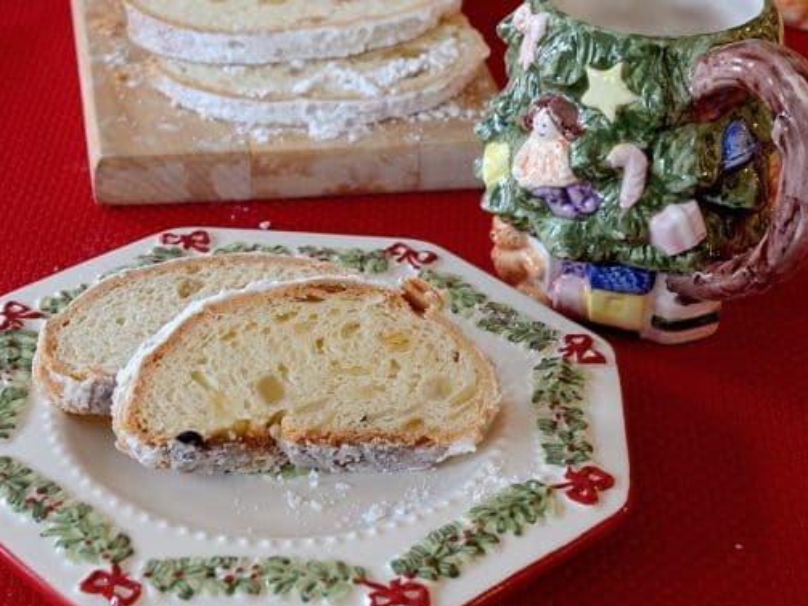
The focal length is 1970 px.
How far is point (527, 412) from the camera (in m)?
0.61
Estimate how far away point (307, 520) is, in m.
0.58
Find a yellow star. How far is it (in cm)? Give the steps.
Pixel: (608, 90)
Edge pixels: (599, 69), (614, 121)
Size in the image = sqrt((614 - 599)^2 + (121 - 69)^2) = 54 px
True size ≈ 1.7 cm
Depth = focal length * true size / size in the image = 1970 * 1.7 / 54 = 62.0 cm
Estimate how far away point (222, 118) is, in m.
0.78
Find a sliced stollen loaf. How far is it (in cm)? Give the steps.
Pixel: (306, 383)
Edge pixels: (116, 393), (492, 370)
Size in the image = sqrt((492 - 116)^2 + (393 - 370)^2) = 377 px
True size ≈ 11.4 cm
Depth = focal length * true size / size in the image = 1970 * 11.4 / 377 = 59.6 cm
